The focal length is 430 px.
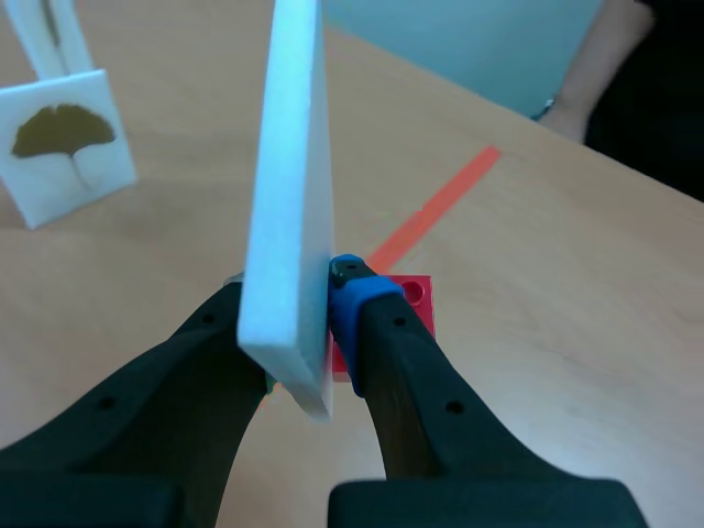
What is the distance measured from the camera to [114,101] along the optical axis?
17.45 inches

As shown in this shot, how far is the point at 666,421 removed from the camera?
0.994 ft

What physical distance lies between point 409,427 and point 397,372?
0.010 meters

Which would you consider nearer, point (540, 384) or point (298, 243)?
point (298, 243)

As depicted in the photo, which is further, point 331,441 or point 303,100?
point 331,441

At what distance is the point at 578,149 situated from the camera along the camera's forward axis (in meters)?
0.524

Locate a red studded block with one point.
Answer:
(409, 300)

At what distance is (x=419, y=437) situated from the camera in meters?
0.064

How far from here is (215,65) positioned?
51.8 centimetres

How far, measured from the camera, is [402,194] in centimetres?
41.7

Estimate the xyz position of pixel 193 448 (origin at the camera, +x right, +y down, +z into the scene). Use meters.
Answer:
(-0.031, 0.034, 0.079)

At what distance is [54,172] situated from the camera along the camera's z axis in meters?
0.313

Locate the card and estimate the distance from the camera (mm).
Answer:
[287, 187], 72 mm

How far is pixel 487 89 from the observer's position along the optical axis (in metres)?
0.990

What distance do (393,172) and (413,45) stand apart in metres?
0.672

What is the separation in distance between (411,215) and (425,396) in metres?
0.341

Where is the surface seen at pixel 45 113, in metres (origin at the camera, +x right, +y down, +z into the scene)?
(-0.211, -0.100, 0.286)
